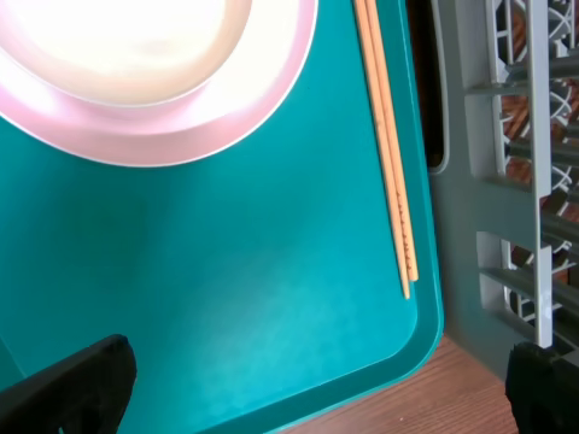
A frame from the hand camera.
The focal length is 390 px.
For the fingers to point straight at the plate @ [167, 134], how much horizontal and vertical travel is needed?
a: left by 88 mm / up by 17 mm
b: right by 88 mm / up by 17 mm
-> a
